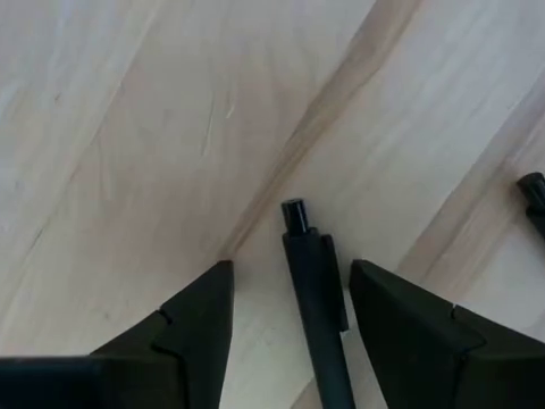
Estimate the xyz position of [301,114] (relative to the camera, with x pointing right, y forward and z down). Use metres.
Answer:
(0.007, 0.087, -0.021)

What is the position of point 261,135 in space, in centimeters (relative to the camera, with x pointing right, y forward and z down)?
(-0.3, 8.8, -1.6)

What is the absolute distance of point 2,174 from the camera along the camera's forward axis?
0.09 meters

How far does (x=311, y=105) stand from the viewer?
0.09m

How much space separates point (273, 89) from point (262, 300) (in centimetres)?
5.3

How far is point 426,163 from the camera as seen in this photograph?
0.09m

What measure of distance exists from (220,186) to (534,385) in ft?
0.23

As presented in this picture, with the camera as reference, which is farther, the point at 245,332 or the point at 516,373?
the point at 245,332

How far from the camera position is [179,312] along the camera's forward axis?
0.234ft

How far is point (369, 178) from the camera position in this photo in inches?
3.55

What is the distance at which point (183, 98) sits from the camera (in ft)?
0.28

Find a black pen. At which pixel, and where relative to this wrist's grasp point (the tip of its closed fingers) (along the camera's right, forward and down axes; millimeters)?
(318, 301), offset (6, -18, 4)

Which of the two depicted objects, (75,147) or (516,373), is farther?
(75,147)

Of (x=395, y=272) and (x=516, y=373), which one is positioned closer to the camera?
(x=516, y=373)

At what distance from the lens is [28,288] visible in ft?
0.32

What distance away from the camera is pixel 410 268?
0.10 m

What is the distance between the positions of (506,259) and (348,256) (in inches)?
1.58

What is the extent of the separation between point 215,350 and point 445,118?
0.243 ft
